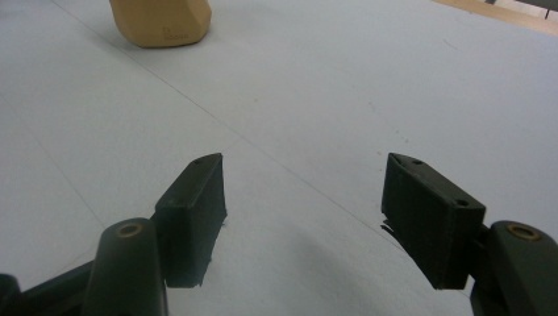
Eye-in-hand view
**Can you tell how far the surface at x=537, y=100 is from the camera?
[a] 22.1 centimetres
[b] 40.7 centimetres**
[a]

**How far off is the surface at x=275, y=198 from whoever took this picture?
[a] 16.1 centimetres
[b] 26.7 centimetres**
[a]

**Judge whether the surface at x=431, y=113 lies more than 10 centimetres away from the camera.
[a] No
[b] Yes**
[b]

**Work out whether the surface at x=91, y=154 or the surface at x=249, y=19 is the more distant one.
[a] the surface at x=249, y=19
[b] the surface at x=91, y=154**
[a]

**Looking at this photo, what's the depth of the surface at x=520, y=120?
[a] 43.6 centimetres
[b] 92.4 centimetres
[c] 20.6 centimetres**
[c]

